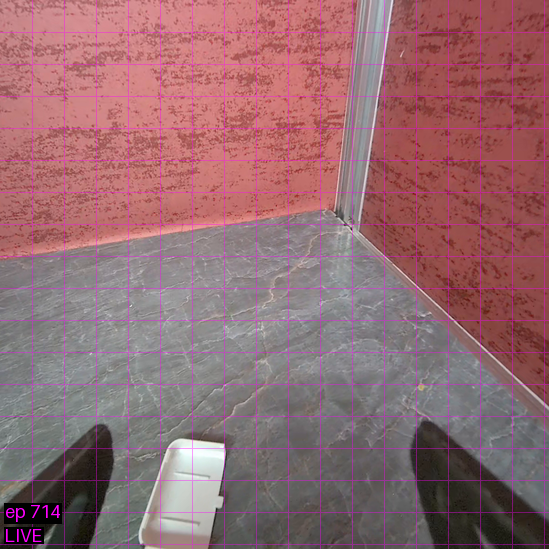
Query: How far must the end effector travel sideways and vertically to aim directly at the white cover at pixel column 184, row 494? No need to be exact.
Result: It needs 42 mm left and 108 mm down.
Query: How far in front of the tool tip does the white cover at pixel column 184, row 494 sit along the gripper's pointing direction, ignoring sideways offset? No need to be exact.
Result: 45 mm ahead.
